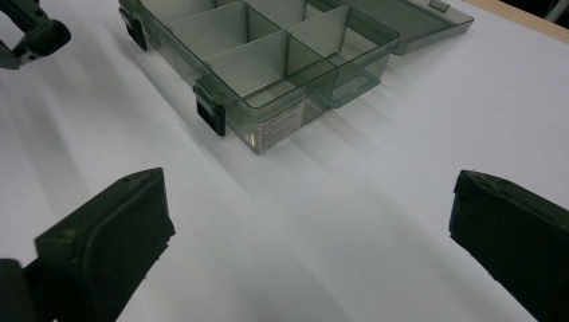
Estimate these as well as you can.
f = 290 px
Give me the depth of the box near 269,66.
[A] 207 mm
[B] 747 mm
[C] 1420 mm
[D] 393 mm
A
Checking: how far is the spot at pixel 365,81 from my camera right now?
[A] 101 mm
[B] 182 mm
B
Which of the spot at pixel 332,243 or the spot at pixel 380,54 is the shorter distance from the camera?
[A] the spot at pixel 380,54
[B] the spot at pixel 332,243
B
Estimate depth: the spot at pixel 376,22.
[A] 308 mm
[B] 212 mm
B
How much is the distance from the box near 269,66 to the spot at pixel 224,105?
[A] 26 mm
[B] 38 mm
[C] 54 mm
C
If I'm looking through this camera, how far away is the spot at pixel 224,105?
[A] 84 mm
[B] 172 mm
B
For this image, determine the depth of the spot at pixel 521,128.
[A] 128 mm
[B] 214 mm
B
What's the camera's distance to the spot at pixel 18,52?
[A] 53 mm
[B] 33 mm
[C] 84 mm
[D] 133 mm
D
